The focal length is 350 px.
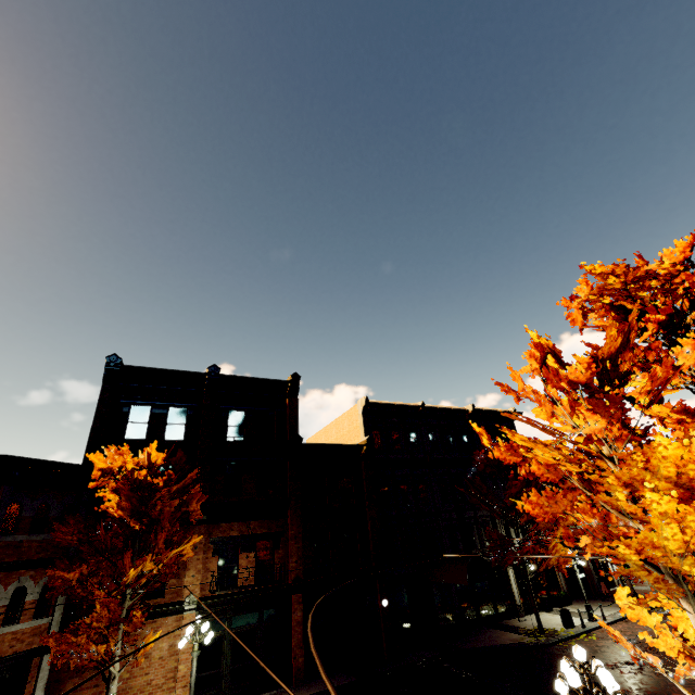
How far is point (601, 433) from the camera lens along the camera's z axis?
798 cm

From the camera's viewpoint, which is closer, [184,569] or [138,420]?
[184,569]

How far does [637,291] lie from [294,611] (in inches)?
844

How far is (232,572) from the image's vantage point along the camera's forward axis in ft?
56.3

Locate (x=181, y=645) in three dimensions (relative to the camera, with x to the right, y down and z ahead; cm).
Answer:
(-605, 1088, 1269)

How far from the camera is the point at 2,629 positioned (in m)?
11.8

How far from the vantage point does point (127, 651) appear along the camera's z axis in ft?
46.6

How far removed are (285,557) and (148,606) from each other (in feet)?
22.4

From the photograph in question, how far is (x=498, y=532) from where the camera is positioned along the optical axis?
24141 mm

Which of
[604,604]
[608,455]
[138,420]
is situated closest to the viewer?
[608,455]

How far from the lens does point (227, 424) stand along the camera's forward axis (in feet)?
66.4

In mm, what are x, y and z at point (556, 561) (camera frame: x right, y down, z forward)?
(11862, 12170, 19719)

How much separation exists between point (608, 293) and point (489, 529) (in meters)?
17.1

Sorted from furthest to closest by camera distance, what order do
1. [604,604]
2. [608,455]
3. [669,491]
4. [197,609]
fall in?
[604,604]
[197,609]
[608,455]
[669,491]

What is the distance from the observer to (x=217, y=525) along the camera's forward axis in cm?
1770

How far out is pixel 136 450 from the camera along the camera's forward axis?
1762 cm

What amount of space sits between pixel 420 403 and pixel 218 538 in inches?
646

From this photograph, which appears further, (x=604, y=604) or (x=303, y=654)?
(x=604, y=604)

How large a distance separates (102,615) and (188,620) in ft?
15.1

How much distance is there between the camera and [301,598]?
57.6 ft

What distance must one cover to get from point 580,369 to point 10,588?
63.9 ft

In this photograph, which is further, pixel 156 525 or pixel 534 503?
pixel 156 525

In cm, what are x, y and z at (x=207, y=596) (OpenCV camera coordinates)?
(-644, 1150, 1603)
